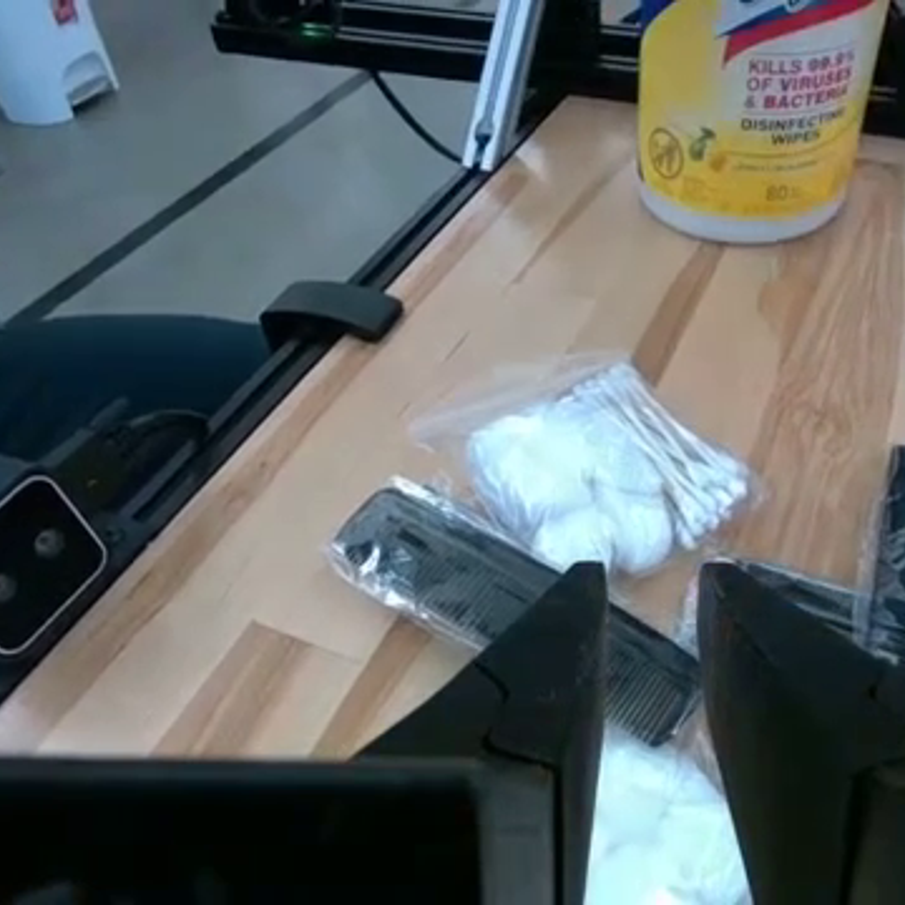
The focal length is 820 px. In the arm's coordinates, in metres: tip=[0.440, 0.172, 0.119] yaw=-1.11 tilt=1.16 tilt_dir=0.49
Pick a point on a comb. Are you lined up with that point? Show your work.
Comb: at (438, 564)
Spot straight below the gripper: (644, 878)
Error right in the image ≈ -0.058 m
Error up in the image ≈ 0.091 m
Image right, in the arm's axes = (cos(yaw), sin(yaw)) = (cos(-1.11), sin(-1.11)) = (0.445, -0.896)
Image up, in the arm's axes = (-sin(yaw), cos(yaw)) = (0.896, 0.445)
Move = error right × image right + error up × image up = -0.058 × (0.445, -0.896) + 0.091 × (0.896, 0.445) = (0.056, 0.092) m
Target = tip + move = (0.440, 0.172) + (0.056, 0.092) = (0.496, 0.264) m
Distance to move = √(0.056² + 0.092²) = 0.108 m
Lined up (within 0.02 m)? 0.108 ≥ 0.02, so no
